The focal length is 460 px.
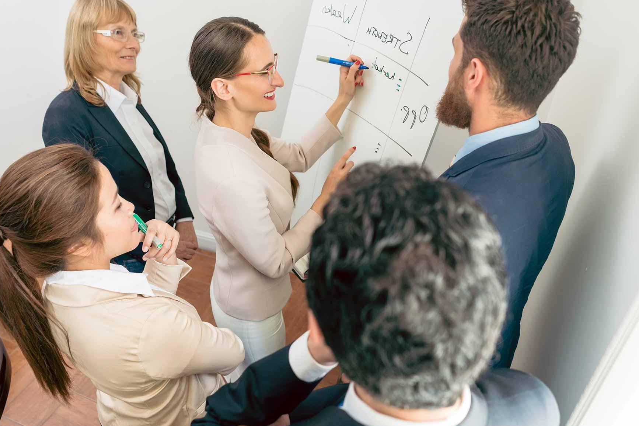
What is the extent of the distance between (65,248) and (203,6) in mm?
1754

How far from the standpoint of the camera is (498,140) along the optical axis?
3.49 ft

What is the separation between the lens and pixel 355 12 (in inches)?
68.1

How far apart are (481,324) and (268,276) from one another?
3.46ft

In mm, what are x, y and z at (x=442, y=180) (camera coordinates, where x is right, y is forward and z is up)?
(155, 577, 41)

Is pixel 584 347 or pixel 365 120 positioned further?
pixel 365 120

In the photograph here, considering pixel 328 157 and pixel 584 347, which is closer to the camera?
pixel 584 347

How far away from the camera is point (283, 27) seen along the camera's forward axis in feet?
7.67

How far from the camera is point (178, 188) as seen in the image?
2268mm

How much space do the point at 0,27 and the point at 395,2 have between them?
100 inches

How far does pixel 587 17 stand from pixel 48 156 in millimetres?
1672

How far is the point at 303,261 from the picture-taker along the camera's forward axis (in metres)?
1.82

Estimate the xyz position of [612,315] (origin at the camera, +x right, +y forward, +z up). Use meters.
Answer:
(0.57, 0.89, -0.20)

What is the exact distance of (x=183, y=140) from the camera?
280 cm

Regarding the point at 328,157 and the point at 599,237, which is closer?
the point at 599,237

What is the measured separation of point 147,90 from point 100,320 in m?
1.96

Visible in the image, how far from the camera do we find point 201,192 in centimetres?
140

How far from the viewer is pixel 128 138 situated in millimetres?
1907

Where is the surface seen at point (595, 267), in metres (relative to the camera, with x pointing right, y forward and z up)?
(0.64, 1.05, -0.13)

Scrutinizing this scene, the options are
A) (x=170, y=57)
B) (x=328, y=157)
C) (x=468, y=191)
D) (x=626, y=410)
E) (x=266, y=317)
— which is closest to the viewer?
(x=626, y=410)

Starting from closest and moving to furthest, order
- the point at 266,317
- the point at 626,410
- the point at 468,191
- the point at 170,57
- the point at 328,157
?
the point at 626,410 → the point at 468,191 → the point at 266,317 → the point at 328,157 → the point at 170,57

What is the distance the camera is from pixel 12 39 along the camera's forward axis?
2813 mm

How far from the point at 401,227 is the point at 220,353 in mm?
854
